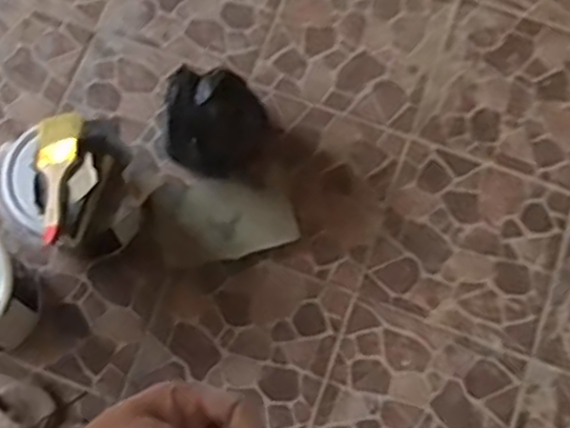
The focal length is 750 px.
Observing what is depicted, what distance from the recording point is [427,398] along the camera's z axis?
47.69 inches

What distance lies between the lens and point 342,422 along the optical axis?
3.907ft

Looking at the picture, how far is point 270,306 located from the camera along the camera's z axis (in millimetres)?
1243

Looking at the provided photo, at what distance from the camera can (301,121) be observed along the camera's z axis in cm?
133.9

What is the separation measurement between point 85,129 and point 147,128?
279 mm

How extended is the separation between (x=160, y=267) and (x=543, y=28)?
81.9 centimetres

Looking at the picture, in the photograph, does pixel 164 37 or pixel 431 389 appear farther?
pixel 164 37

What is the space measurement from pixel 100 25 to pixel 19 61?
0.534ft

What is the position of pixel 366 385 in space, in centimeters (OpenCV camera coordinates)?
(13.1, 27.7, 121.1)

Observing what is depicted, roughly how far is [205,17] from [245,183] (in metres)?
0.333

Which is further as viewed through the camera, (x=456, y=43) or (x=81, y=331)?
(x=456, y=43)

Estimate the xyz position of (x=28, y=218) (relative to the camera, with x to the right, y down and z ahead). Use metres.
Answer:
(-0.374, 0.006, 1.075)

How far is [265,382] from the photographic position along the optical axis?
121.0cm

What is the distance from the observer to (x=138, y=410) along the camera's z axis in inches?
14.57

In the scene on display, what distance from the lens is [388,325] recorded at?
1241mm

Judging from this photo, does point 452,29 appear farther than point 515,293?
Yes

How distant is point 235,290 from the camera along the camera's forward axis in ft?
4.100

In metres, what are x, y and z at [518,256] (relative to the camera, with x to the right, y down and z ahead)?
(0.393, 0.072, 1.291)

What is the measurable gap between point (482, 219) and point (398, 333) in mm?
251

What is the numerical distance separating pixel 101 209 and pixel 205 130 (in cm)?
21.0

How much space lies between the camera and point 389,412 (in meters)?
1.202
